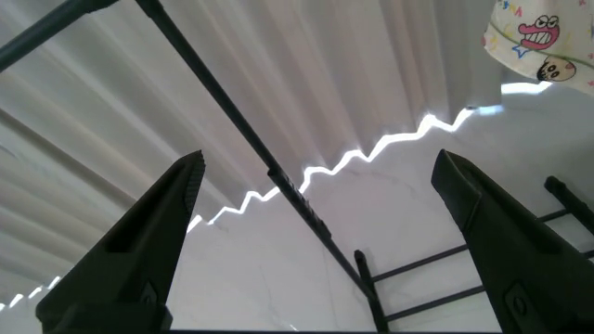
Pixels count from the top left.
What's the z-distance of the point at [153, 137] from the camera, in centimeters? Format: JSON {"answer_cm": 109.6}
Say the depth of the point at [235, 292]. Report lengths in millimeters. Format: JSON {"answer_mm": 1279}
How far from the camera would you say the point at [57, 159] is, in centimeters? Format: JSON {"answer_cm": 109.6}
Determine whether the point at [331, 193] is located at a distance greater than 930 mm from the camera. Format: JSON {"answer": true}
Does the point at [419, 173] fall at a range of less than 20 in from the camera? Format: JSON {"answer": false}
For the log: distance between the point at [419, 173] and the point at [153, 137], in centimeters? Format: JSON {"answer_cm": 103.5}
